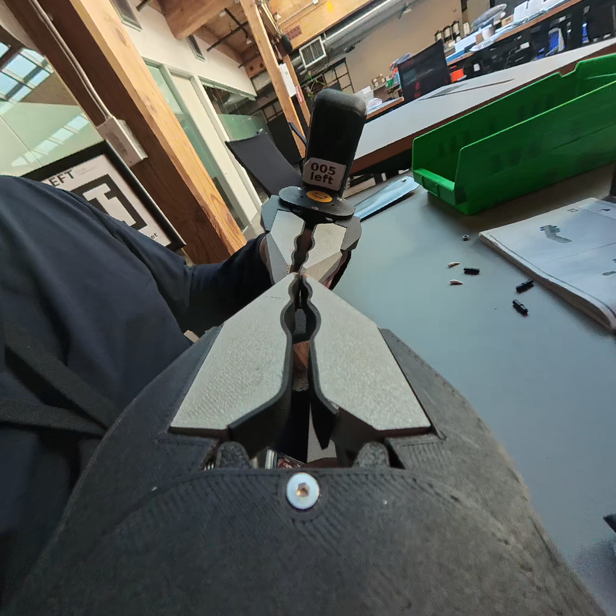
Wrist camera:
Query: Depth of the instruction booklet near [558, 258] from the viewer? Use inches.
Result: ~10.9 inches
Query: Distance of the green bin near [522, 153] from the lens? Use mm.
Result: ~366 millimeters
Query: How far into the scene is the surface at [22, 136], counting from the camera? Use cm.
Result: ~222.2 centimeters
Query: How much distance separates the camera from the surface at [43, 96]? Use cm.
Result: ~248.3 centimeters
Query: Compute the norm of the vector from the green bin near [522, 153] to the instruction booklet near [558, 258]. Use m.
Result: ~0.184 meters
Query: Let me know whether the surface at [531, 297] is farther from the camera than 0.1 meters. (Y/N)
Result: Y
